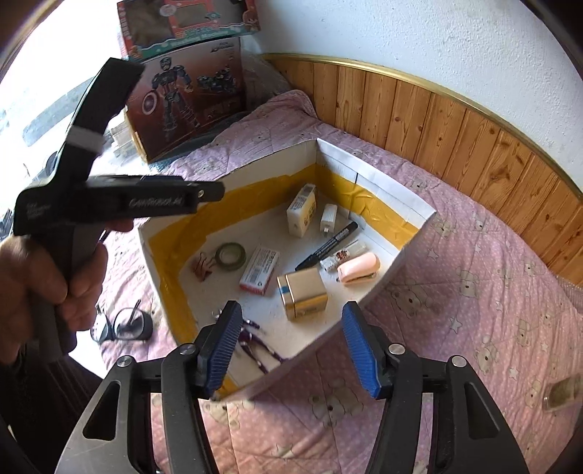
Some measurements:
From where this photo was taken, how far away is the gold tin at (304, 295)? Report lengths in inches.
10.0 inches
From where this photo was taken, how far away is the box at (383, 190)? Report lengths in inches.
11.3 inches
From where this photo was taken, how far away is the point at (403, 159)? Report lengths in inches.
19.9 inches
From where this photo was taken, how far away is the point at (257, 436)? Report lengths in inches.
7.5 inches
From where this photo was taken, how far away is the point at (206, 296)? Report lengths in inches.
12.0 inches
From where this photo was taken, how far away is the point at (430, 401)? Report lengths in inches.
7.8 inches
